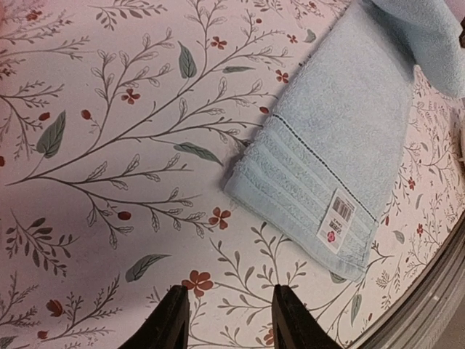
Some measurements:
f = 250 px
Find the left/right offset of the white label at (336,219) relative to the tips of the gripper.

8.9 cm right

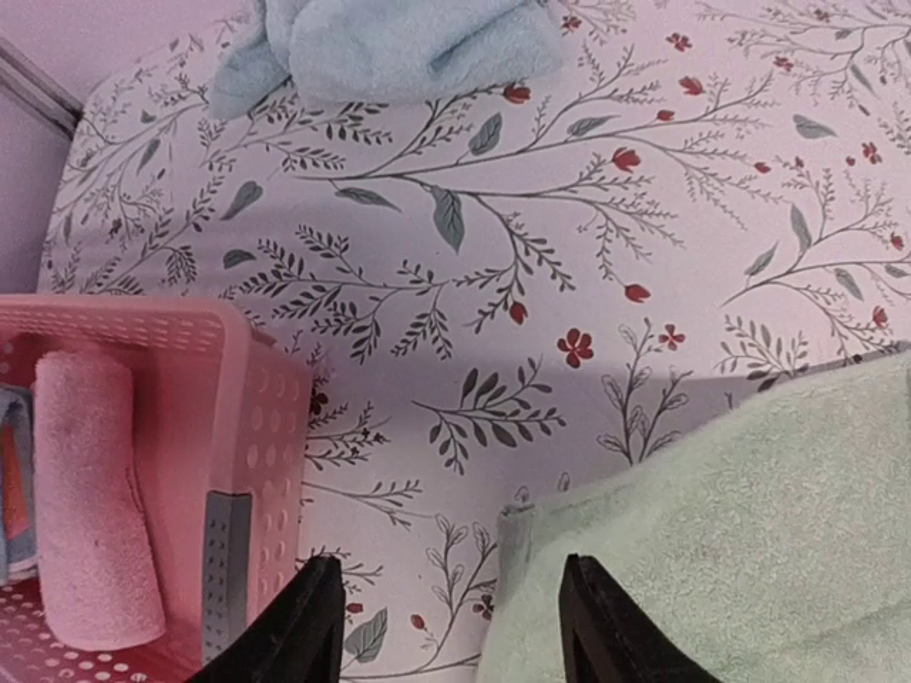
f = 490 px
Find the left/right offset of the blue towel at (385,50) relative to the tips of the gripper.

3.4 cm left

